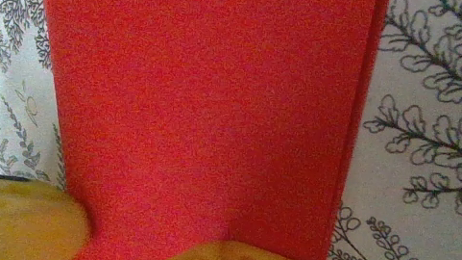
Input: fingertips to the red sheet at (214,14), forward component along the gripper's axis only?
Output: Approx. 8 mm
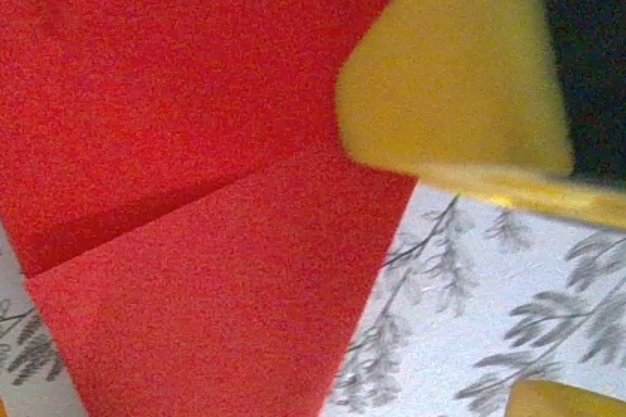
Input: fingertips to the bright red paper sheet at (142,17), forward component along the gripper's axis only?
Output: Approx. 69 mm
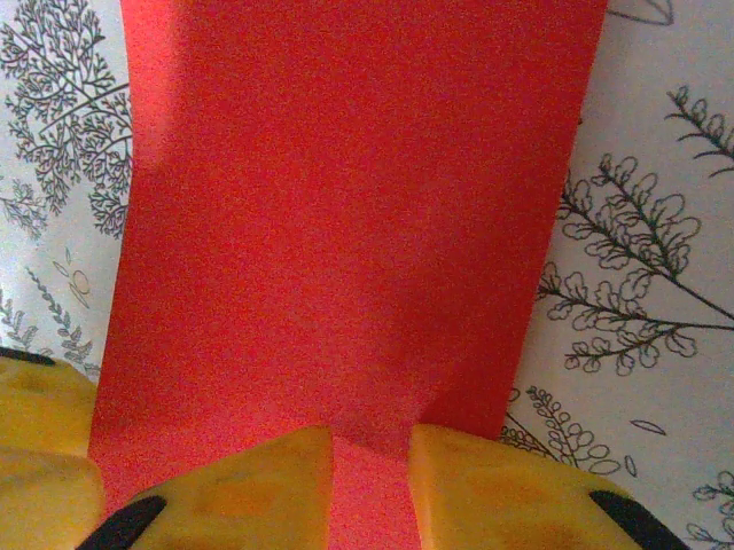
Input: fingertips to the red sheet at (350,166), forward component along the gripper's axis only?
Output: Approx. 14 mm
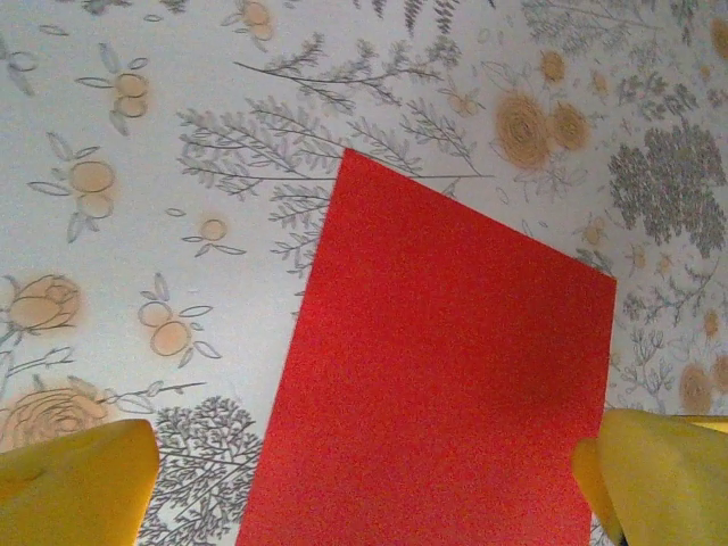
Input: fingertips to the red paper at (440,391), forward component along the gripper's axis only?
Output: Approx. 92 mm
